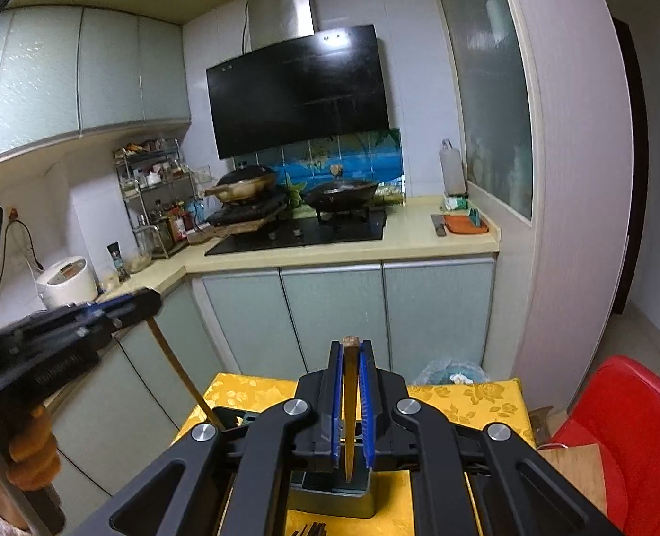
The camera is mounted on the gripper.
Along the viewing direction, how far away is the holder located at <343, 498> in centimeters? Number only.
25.3
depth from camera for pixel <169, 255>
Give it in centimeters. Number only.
124.7
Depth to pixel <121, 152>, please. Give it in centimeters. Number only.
105.0
